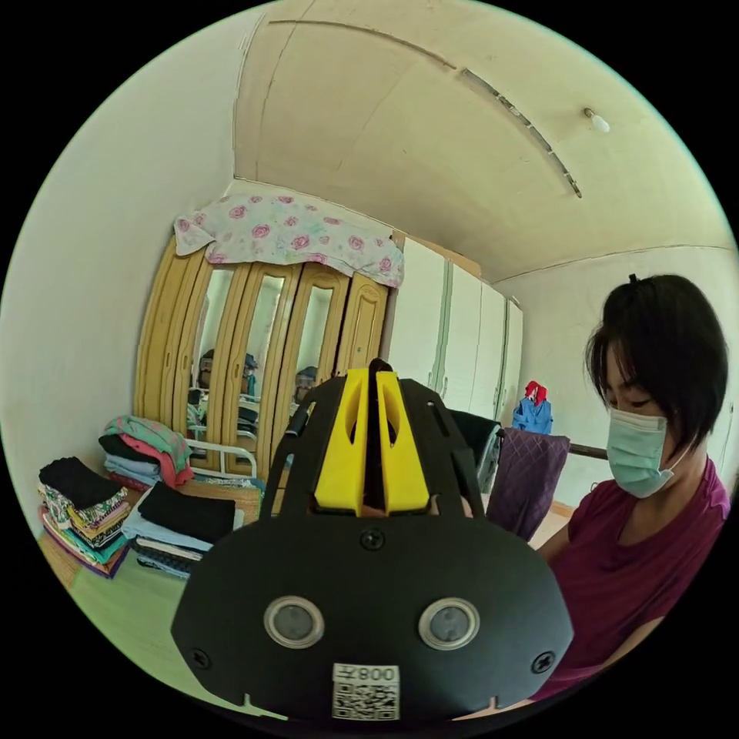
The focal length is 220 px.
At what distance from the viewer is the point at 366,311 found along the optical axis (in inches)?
84.36

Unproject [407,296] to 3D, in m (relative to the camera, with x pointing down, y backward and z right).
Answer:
(-0.844, -2.193, 0.383)

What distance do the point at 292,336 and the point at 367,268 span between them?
1.010 metres

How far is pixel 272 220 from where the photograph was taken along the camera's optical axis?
162.7 centimetres

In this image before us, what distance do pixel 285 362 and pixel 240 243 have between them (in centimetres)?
123.4

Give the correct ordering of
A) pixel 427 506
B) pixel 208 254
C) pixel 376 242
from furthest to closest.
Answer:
1. pixel 376 242
2. pixel 208 254
3. pixel 427 506

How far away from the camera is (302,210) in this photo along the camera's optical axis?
5.619ft

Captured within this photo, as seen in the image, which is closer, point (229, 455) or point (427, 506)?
point (427, 506)

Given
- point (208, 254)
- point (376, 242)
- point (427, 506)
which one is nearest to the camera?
point (427, 506)

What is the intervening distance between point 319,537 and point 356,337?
2.118 metres

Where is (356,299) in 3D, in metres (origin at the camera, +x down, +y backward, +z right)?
(-0.765, -2.090, -0.147)

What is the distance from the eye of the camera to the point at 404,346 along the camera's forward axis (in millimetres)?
2183

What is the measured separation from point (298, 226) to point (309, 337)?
109.7cm

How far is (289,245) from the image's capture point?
5.600 feet

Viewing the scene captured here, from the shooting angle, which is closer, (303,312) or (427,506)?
(427,506)

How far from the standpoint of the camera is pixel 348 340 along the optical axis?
81.92 inches

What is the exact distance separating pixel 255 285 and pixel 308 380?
105.8 cm

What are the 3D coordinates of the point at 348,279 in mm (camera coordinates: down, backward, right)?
(-975, -2041, -233)

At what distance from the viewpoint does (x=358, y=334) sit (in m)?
2.124

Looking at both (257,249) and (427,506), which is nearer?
(427,506)

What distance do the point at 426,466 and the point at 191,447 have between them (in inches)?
92.87

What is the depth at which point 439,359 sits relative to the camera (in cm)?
235.3

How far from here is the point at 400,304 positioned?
84.99 inches
